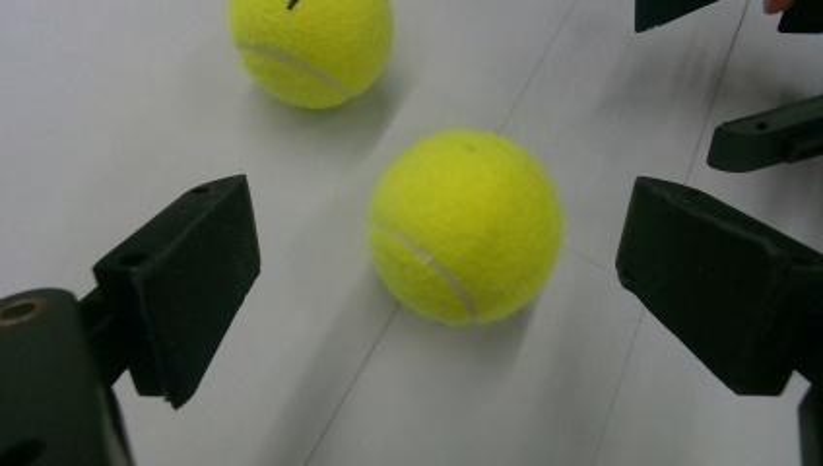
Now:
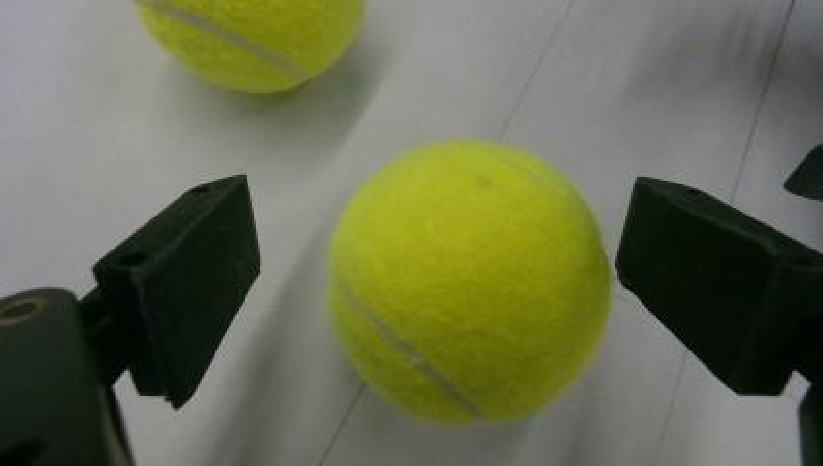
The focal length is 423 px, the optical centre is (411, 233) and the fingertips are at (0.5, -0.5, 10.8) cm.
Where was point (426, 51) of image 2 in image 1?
[437, 78]
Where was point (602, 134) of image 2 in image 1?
[577, 139]
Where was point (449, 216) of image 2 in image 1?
[447, 174]
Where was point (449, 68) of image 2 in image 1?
[455, 91]
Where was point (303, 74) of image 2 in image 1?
[348, 94]
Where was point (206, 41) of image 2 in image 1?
[287, 71]
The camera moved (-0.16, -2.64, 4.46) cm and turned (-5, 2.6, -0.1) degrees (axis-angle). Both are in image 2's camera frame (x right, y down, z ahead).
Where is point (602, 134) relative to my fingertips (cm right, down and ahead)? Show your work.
In image 1: (577, 139)
Lens distortion: small
Without the rotation = (577, 139) rotated by (5, -2.6, 0.1) degrees = (559, 102)
Shift in x = 559 - 602 = -43 px
Pixels from centre = 559 - 411 = 148 px
Depth = (focal length × move right - pixels from centre × move ahead) / shift = (423 × (-0.16) - 148 × 4.46) / (-43) = (-67.68 - 660.08) / (-43) = -727.76 / (-43) = 16.9 cm
Right of the camera = (x - centre x) × depth / focal length = (602 - 411) × 16.9 / 423 = 7.6 cm
Down from the camera = (y - centre y) × depth / focal length = (134 - 233) × 16.9 / 423 = -4.0 cm
From the fingertips = (right, down, depth) - fingertips = (7.6, -4.0, 16.9) - (0.5, -0.5, 10.8) = (7.1, -3.5, 6.1) cm
Between the fingers? no
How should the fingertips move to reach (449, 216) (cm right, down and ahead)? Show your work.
In image 1: (447, 174)
Lens distortion: small
Without the rotation = (447, 174) rotated by (5, -2.6, 0.1) degrees = (428, 136)
Shift in y = 136 - 216 = -80 px
Pixels from centre = 136 - 233 = -97 px
Depth = (focal length × move down - pixels from centre × move ahead) / shift = (423 × (-2.64) - (-97) × 4.46) / (-80) = (-1116.72 - (-432.62)) / (-80) = -684.1 / (-80) = 8.6 cm
Right of the camera = (x - centre x) × depth / focal length = (449 - 411) × 8.6 / 423 = 0.8 cm
Down from the camera = (y - centre y) × depth / focal length = (216 - 233) × 8.6 / 423 = -0.3 cm
From the fingertips = (right, down, depth) - fingertips = (0.8, -0.3, 8.6) - (0.5, -0.5, 10.8) = (0.3, 0.2, -2.2) cm
Between the fingers? yes
